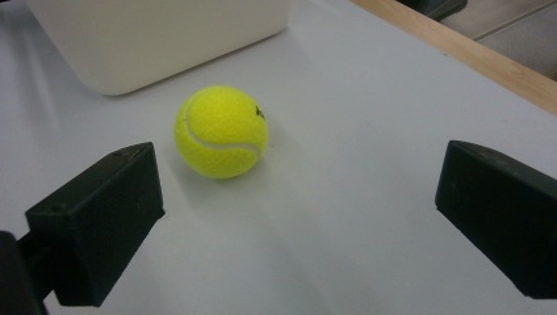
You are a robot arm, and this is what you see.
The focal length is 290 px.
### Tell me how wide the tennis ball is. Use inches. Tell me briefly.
Maybe 2.4 inches.

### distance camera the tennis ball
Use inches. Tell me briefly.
7.1 inches, roughly.

